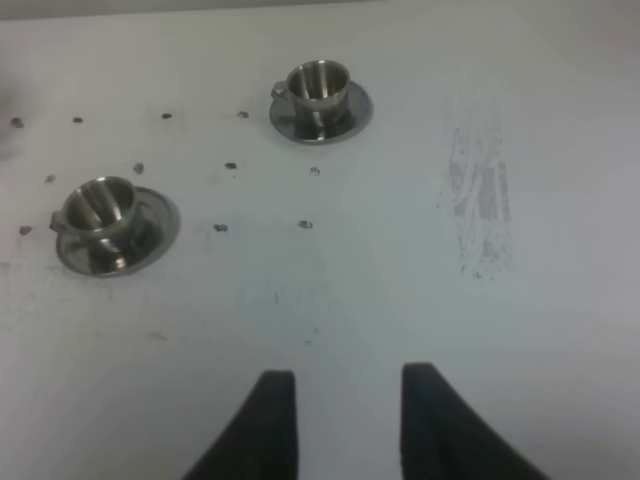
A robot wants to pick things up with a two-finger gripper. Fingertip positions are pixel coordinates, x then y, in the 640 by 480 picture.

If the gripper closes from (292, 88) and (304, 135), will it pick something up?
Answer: Yes

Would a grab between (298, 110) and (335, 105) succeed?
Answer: No

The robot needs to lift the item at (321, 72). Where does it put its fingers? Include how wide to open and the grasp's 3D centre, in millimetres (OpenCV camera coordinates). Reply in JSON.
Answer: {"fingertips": [[270, 115], [363, 100]], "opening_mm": 88, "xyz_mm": [-1, -128, 564]}

